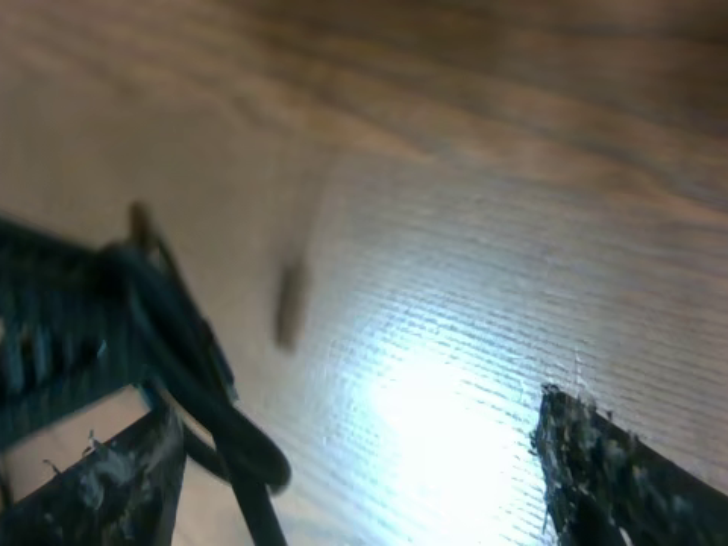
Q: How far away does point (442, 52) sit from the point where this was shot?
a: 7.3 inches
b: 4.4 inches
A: a: 7.3 inches
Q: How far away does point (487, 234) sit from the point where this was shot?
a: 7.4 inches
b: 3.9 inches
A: a: 7.4 inches
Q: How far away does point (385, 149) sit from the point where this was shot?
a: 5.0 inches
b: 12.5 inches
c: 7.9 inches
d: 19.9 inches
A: c: 7.9 inches
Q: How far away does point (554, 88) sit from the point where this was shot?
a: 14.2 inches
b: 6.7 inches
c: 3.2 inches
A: b: 6.7 inches
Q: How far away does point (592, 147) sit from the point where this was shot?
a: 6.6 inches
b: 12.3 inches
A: a: 6.6 inches
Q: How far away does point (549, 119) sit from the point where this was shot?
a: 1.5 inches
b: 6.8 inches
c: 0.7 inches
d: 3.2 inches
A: b: 6.8 inches
